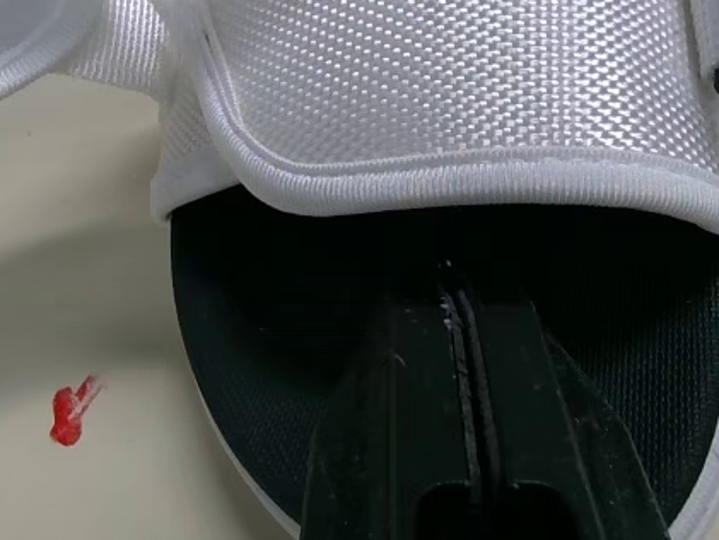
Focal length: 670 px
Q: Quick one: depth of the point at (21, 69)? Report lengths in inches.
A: roughly 4.4 in
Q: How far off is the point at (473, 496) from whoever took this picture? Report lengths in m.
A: roughly 0.059 m
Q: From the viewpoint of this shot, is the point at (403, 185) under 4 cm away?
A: nope
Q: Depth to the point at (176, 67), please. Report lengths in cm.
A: roughly 11.5 cm
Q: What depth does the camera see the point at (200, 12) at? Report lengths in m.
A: roughly 0.113 m
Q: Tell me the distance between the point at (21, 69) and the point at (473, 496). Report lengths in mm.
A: roughly 99 mm
